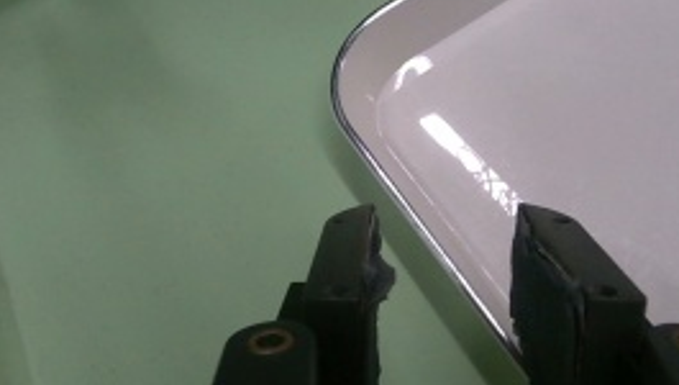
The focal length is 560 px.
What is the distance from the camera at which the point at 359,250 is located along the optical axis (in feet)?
0.285

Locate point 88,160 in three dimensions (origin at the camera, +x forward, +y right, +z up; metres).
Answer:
(0.190, -0.081, 0.010)

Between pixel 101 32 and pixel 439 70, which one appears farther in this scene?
pixel 101 32

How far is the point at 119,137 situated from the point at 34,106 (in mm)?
41

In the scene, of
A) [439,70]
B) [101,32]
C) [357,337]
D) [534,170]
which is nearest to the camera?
[357,337]

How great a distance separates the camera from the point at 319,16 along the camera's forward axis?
193mm

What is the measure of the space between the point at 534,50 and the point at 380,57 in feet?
0.149

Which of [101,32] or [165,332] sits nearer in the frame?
[165,332]

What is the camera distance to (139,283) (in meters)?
0.163

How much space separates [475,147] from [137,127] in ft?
0.364

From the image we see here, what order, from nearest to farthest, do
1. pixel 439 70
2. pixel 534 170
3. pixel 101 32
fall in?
pixel 534 170, pixel 439 70, pixel 101 32

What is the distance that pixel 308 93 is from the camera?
17.8 centimetres

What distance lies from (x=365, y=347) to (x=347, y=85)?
0.320 feet

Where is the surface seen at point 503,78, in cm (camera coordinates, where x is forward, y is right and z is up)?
(15.9, 4.8, 3.3)

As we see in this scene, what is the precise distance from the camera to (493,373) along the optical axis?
0.123 m

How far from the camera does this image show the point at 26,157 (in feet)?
0.651

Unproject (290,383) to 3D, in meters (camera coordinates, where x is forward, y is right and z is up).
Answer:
(0.063, -0.005, -0.022)

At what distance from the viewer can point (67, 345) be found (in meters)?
0.160

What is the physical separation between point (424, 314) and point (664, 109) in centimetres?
8.4

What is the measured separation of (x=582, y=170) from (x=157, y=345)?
122mm

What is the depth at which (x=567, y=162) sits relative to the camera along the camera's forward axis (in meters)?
0.142

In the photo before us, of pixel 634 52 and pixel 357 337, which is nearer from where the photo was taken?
pixel 357 337

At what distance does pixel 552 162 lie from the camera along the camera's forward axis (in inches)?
5.63
